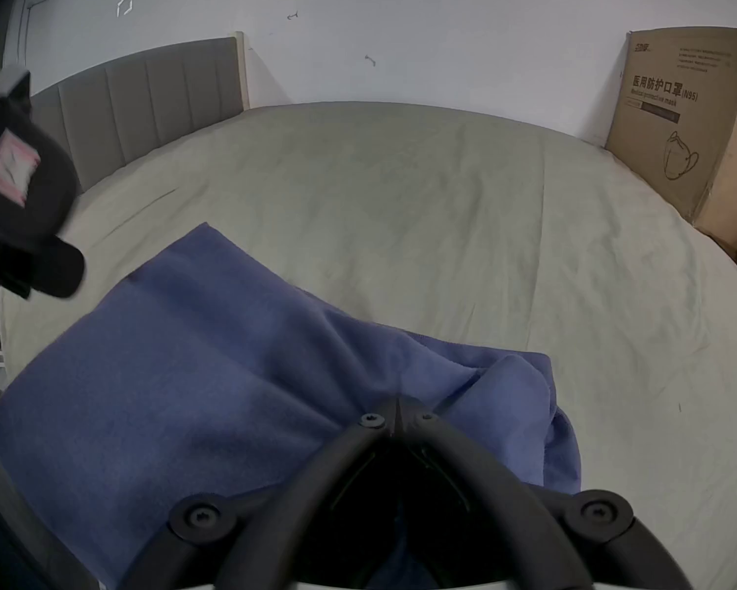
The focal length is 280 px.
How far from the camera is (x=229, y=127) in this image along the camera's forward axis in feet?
2.160

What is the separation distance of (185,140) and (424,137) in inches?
27.09

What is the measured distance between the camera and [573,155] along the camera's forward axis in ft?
1.544

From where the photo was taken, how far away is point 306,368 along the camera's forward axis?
12.5 cm

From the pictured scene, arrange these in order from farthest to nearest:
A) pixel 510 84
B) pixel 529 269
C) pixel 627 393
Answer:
pixel 510 84 > pixel 529 269 > pixel 627 393

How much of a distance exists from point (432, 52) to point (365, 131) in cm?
59.8

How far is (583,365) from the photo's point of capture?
0.131 m

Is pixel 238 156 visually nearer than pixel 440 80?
Yes

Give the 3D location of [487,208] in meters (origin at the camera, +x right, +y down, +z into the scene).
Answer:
(0.121, -0.088, 0.258)

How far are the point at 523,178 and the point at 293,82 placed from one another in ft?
3.503

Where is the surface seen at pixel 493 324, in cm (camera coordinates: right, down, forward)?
(7.5, 1.9, 15.8)

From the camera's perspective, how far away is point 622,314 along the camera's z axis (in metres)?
0.153

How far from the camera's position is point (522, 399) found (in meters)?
0.101

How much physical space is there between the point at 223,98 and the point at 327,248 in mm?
1144

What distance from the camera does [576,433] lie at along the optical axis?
105 mm

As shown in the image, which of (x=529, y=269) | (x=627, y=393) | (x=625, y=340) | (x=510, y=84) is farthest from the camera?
(x=510, y=84)

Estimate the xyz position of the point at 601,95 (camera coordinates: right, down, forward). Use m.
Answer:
(0.797, -0.703, 0.564)

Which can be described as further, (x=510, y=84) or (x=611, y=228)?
(x=510, y=84)

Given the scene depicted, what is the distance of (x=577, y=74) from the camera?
1.827ft

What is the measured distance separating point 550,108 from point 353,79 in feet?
2.418

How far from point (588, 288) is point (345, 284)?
0.189 meters

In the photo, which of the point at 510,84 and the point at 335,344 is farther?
the point at 510,84

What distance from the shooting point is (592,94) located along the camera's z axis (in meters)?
0.578
